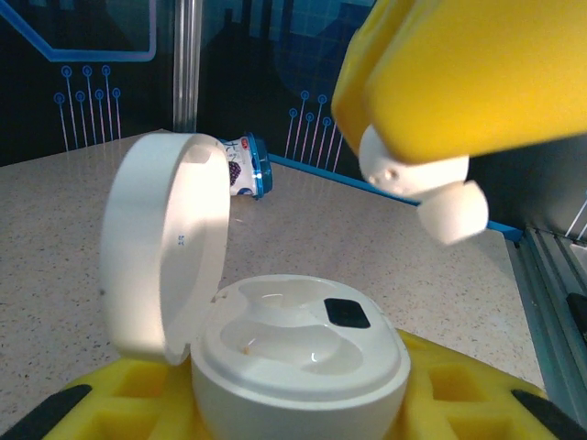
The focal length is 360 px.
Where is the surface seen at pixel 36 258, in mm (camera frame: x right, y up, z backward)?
(-253, -39, -347)

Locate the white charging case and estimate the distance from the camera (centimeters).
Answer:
[303,357], 5.7 centimeters

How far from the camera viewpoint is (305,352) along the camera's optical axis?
5.8 centimetres

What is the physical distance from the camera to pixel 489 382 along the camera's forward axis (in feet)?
0.209

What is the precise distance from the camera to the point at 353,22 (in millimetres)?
618

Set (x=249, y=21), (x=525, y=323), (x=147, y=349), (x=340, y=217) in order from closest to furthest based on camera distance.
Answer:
1. (x=147, y=349)
2. (x=525, y=323)
3. (x=340, y=217)
4. (x=249, y=21)

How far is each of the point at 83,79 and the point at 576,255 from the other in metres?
0.841

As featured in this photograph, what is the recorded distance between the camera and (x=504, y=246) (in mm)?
544

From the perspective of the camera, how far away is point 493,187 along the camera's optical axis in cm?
62.8

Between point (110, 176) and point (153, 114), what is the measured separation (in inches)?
10.50

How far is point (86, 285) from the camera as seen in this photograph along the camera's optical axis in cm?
32.7

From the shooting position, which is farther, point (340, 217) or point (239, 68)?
point (239, 68)

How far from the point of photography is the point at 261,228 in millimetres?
471

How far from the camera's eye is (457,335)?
0.349 meters

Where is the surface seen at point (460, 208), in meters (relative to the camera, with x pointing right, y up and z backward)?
(0.029, 0.002, -0.062)

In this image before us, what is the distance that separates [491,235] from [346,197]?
24.1 centimetres

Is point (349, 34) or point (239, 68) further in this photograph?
point (239, 68)

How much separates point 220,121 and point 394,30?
30.38 inches
